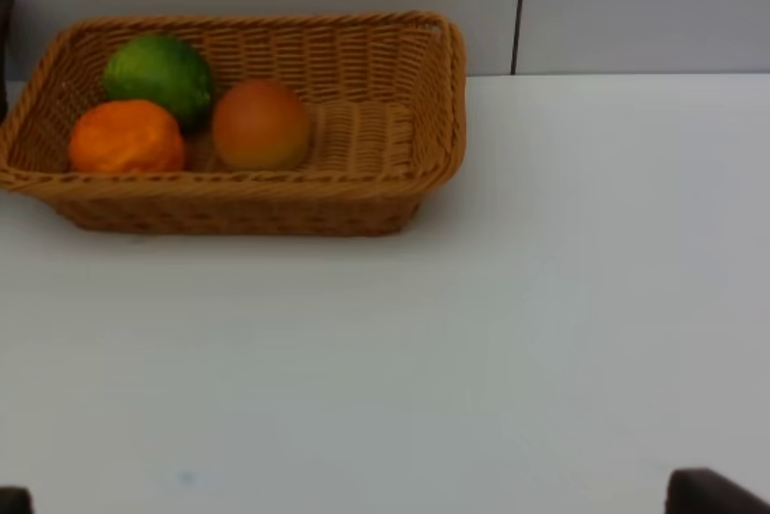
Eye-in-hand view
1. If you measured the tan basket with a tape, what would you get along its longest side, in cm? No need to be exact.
29 centimeters
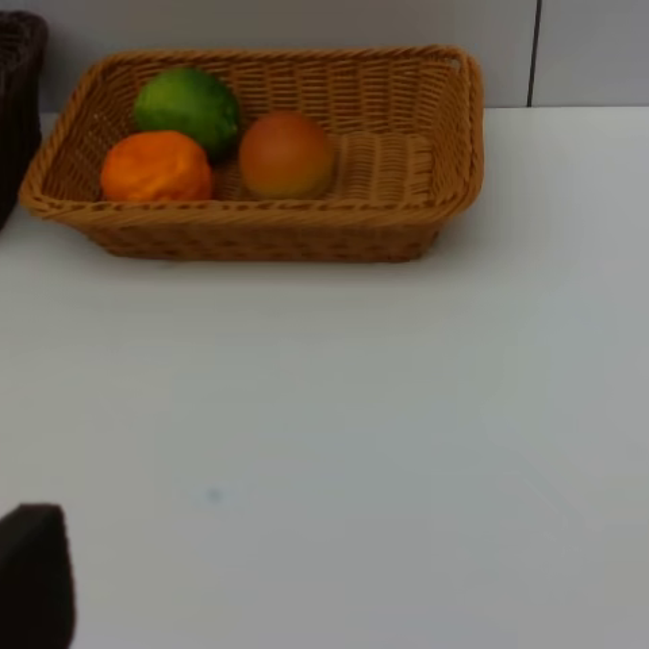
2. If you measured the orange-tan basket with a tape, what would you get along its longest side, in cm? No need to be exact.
29 centimeters
